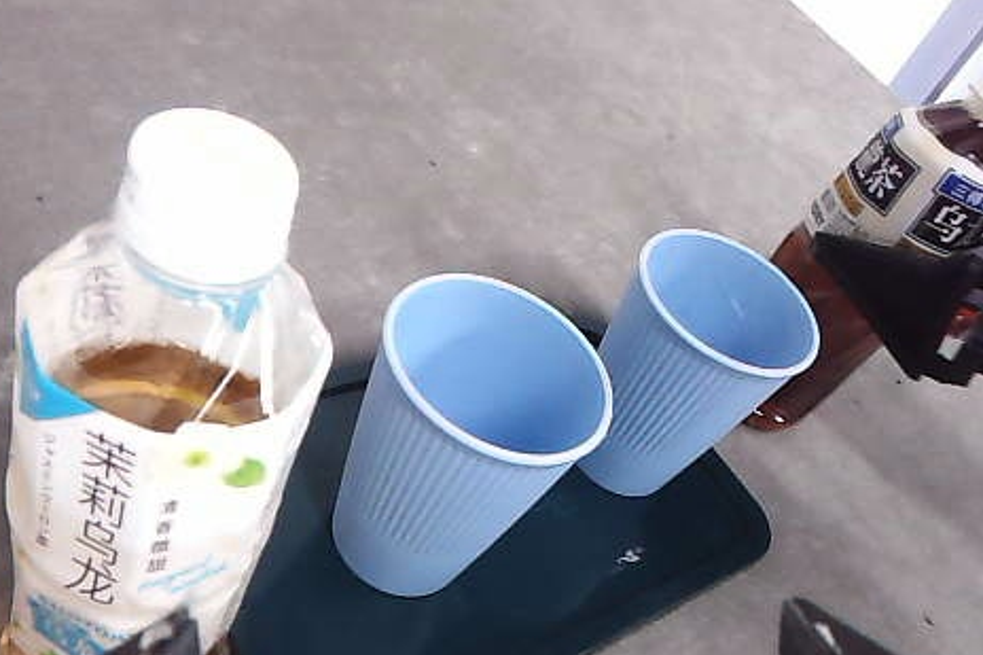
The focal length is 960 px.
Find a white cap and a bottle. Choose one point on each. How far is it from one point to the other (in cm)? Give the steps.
White cap: pixel (206, 200), depth ≈ 17.1 cm
Bottle: pixel (172, 346), depth ≈ 18.4 cm
Difference across the image ≈ 2.7 cm
Depth difference = 18.4 - 17.1 = 1.3 cm
Distance = √(difference across the image² + depth difference²) = √(2.7² + 1.3²) = 3.0 cm
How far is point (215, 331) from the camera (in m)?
0.186
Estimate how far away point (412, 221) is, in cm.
53.6
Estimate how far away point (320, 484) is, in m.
0.394
